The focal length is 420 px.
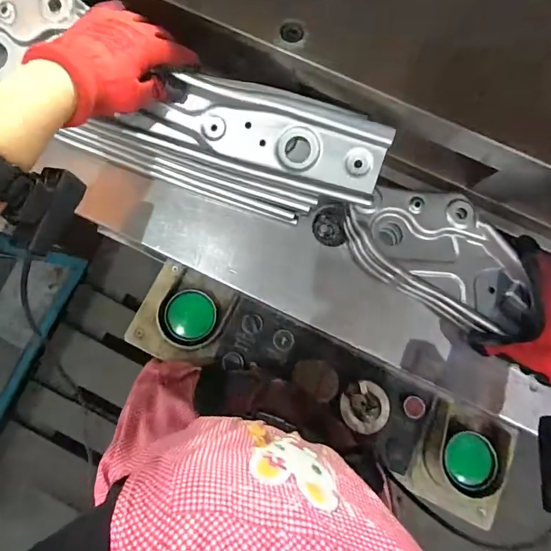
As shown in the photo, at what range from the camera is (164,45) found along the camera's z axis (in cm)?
34.0

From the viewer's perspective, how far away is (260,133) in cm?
39.3

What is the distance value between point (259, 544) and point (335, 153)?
0.319 m

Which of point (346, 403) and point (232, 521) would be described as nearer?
point (232, 521)

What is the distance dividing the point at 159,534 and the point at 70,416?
1447 mm

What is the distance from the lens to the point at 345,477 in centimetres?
32.9

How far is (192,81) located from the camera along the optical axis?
0.375m

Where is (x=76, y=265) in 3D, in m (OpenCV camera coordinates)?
(-0.679, -0.037, 1.352)

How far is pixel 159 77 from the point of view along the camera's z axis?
347 mm

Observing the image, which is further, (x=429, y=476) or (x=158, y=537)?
(x=429, y=476)

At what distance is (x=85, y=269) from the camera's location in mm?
1369

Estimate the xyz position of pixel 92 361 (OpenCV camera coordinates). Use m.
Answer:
(-0.665, 0.309, 1.453)

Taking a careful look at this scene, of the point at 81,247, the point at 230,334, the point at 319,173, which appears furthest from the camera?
the point at 81,247

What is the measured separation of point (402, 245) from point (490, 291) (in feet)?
0.326

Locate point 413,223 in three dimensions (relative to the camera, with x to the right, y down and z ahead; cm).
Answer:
(14.5, -5.7, 45.9)

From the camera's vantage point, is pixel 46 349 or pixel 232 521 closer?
pixel 232 521

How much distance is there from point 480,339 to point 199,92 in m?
0.382

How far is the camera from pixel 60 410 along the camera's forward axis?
141.4 cm

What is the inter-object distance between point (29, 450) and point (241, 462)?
1449mm

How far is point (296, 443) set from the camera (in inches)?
13.69

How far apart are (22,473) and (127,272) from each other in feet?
2.505

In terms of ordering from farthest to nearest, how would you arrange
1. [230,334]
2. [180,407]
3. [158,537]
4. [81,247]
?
[81,247] > [230,334] > [180,407] > [158,537]

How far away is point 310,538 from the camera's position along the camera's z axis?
229 millimetres
